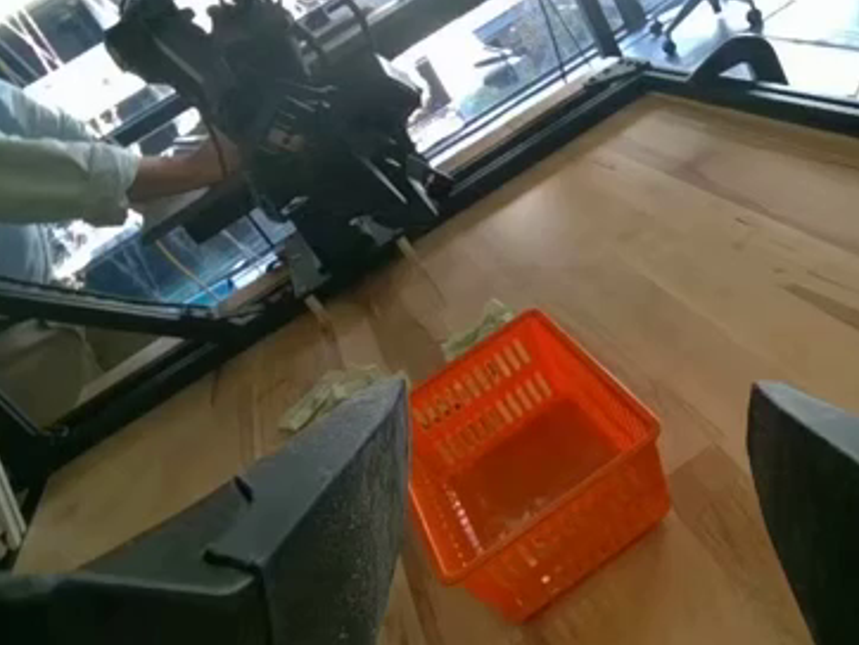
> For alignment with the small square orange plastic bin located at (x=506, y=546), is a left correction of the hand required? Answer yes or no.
Yes
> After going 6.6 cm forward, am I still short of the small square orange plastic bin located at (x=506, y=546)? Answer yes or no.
Yes
